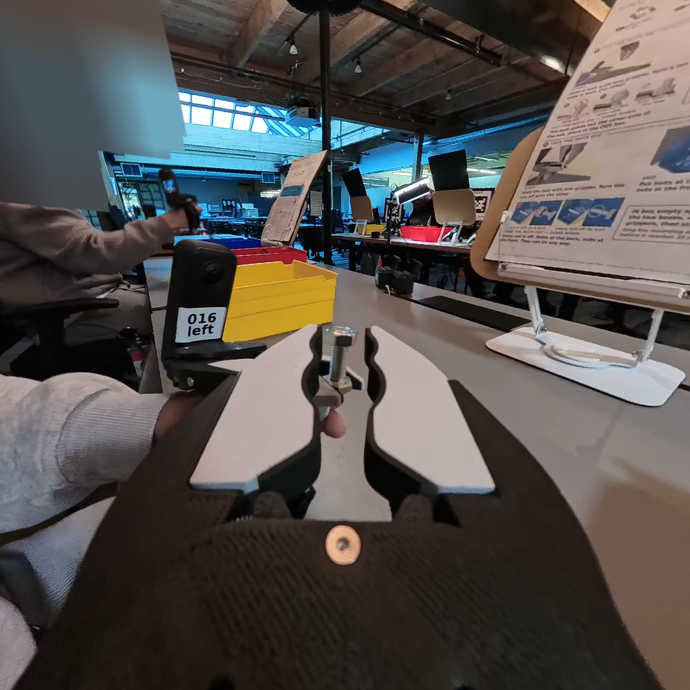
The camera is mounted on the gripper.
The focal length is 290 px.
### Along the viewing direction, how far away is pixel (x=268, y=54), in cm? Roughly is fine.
485cm.

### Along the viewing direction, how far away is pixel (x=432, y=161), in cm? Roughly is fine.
196cm.

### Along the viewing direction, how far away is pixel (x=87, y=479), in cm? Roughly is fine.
22cm.

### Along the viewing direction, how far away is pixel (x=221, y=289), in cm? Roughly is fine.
24cm.

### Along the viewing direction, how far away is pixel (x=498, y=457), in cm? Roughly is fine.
7cm.

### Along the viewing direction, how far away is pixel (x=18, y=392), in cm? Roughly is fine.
23cm.

